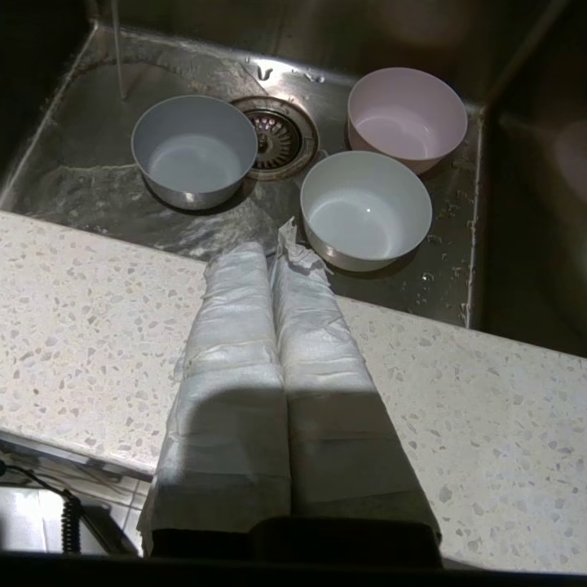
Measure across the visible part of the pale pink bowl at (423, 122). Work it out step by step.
Physical size ≈ 12.6 cm
Edges: (349, 95), (463, 138)
Apparent size = √((463 − 349)² + (138 − 95)²) = 122 px
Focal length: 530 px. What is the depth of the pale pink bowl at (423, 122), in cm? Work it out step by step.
Distance from the camera = focal length × physical size / apparent size = 530 × 12.6 / 122 = 54.7 cm
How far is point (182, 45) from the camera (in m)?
0.615
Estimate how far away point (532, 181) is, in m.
0.454
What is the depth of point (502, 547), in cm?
19.1
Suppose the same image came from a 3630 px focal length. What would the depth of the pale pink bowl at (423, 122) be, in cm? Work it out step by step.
Distance from the camera = focal length × physical size / apparent size = 3630 × 12.6 / 122 = 374.9 cm
